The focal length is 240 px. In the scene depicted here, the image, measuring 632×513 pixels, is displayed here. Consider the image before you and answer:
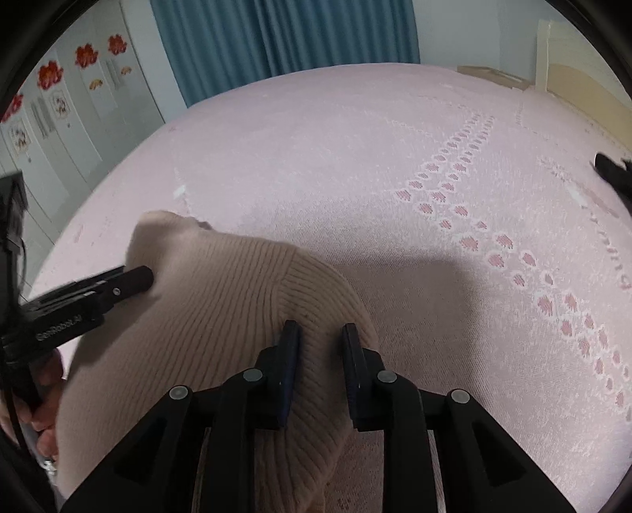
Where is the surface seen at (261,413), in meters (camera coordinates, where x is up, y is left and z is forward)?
(-0.042, 0.017, 0.061)

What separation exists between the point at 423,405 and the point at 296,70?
6.268ft

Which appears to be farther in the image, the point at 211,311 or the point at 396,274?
the point at 396,274

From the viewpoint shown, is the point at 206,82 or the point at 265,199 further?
the point at 206,82

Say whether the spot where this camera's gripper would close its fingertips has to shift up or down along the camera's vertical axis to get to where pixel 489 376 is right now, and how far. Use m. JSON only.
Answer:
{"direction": "down", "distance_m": 0.023}

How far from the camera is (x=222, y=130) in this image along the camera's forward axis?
443 millimetres

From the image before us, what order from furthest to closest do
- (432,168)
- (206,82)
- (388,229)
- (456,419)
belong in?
(206,82) → (432,168) → (388,229) → (456,419)

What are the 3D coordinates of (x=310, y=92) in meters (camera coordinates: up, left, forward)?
(0.471, 0.027, 0.525)

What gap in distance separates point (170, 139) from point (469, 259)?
81.1 cm

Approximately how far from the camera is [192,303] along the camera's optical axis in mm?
125

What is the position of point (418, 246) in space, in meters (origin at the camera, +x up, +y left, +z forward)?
(0.017, -0.070, 0.166)

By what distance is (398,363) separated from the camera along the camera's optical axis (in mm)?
121

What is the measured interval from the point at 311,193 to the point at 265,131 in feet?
0.77

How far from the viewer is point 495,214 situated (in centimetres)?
17.2

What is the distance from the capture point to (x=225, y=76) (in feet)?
4.36

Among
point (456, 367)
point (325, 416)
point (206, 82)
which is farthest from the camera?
point (206, 82)

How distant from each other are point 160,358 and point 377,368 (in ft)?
0.35

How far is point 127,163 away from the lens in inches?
23.29

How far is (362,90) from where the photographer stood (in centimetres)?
46.5

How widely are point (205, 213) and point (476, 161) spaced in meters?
0.32

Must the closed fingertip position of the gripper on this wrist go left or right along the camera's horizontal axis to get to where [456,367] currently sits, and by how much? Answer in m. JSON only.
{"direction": "right", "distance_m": 0.074}

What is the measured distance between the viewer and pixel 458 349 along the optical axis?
0.12m

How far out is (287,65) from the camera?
1.25m

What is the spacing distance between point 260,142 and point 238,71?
5.558ft

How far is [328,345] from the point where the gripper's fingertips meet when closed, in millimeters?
25

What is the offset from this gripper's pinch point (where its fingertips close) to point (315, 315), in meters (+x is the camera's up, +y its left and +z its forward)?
(0.015, 0.003, -0.016)
